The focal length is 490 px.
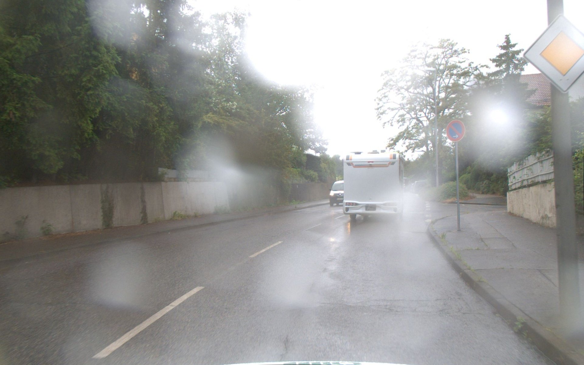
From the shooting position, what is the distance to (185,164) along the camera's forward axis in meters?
21.6

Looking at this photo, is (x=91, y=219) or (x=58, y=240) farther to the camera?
(x=91, y=219)

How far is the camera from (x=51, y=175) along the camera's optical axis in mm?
13936

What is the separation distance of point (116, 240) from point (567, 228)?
11.3 metres

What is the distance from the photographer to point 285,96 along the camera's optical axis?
31034 millimetres

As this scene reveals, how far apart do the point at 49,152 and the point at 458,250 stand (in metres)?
9.67

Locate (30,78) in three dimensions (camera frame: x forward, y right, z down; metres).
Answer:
(12.14, -6.57, -2.39)

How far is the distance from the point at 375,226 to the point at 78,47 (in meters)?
12.1

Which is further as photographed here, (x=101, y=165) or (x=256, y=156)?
(x=256, y=156)

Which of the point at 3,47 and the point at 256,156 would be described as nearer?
the point at 3,47

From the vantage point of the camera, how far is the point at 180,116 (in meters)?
17.4

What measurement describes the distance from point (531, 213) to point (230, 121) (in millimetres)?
15489

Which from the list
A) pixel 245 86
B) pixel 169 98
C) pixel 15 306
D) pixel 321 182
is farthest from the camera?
pixel 321 182

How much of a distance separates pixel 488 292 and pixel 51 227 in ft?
35.9

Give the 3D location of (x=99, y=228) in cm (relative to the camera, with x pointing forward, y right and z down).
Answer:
(1497, -601, 141)

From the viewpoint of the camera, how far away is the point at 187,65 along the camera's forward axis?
17.7 meters

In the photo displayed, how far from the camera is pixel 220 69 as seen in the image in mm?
29145

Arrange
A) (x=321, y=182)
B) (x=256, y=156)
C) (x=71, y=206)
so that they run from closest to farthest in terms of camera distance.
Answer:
(x=71, y=206)
(x=256, y=156)
(x=321, y=182)

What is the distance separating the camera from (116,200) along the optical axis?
16.0 meters

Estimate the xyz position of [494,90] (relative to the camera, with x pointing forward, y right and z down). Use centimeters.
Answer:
(533, 215, -93)

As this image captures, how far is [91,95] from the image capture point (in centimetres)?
1095

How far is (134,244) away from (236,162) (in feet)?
45.2

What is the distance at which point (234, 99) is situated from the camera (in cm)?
2834
